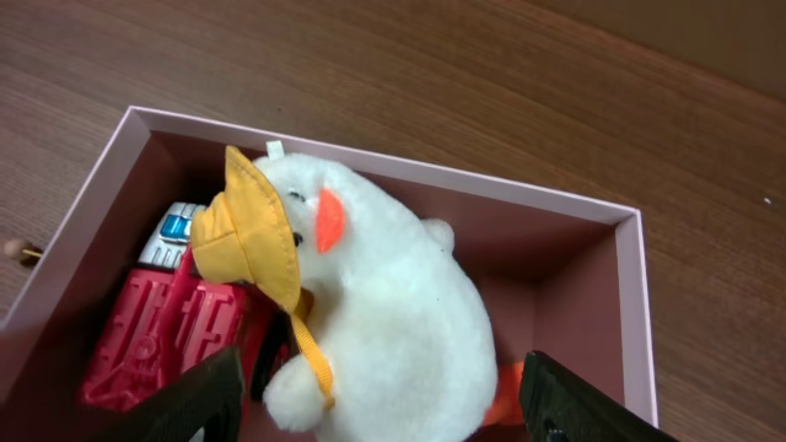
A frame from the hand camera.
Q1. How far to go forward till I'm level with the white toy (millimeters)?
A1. about 29mm

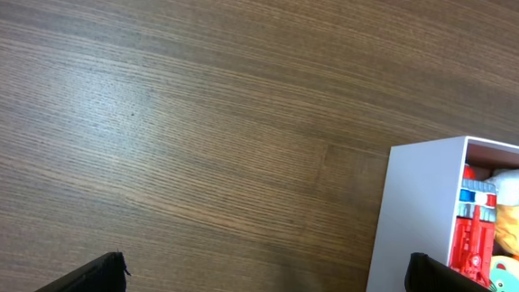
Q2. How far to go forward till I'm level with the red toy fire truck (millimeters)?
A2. about 90mm

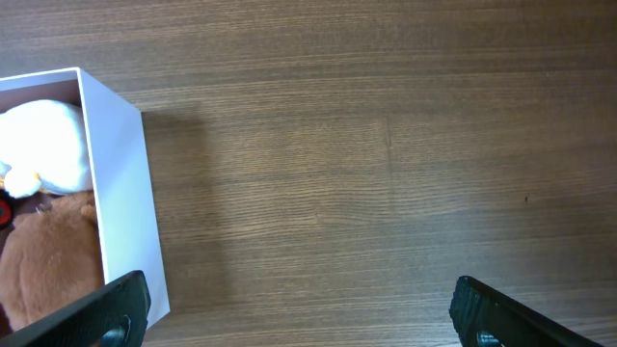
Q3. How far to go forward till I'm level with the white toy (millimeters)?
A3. about 134mm

